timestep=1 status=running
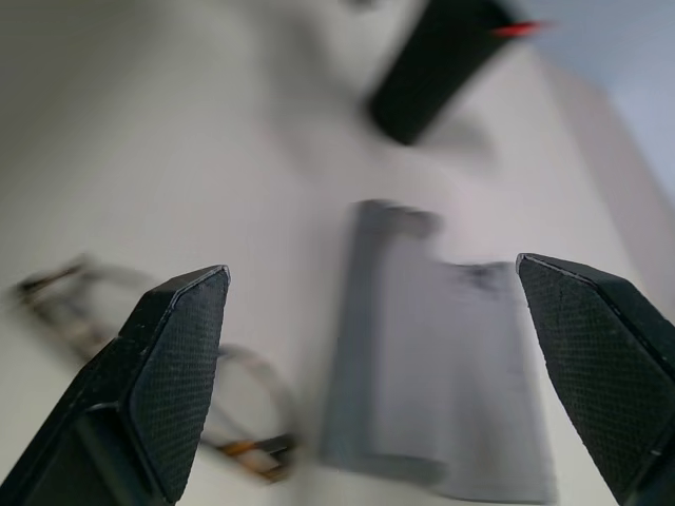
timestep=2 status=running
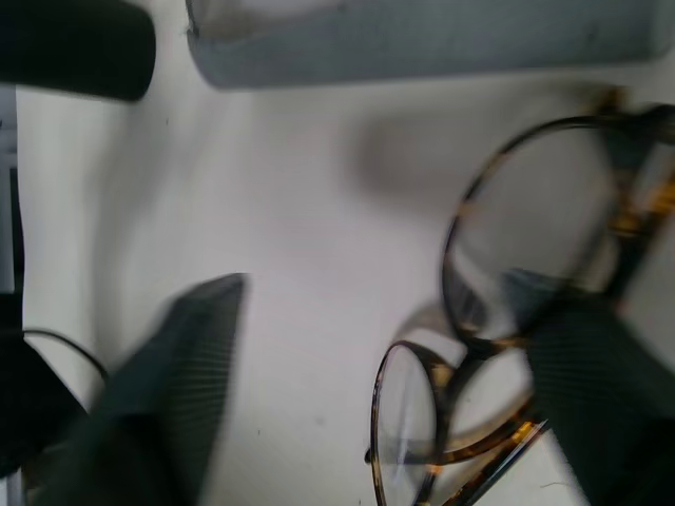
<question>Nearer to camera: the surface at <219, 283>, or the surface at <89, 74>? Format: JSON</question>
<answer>{"estimate": "surface at <219, 283>"}</answer>
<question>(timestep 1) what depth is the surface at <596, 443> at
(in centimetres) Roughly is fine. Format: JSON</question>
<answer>{"estimate_cm": 7}</answer>
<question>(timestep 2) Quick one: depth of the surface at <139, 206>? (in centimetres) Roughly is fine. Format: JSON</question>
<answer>{"estimate_cm": 28}</answer>
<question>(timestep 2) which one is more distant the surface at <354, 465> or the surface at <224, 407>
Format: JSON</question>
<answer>{"estimate": "surface at <354, 465>"}</answer>
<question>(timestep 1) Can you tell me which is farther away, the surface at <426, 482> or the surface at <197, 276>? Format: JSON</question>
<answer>{"estimate": "surface at <426, 482>"}</answer>
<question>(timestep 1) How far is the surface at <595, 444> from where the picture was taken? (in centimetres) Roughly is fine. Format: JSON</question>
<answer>{"estimate_cm": 7}</answer>
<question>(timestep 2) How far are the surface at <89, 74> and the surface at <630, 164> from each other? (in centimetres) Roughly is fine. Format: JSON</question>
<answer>{"estimate_cm": 29}</answer>
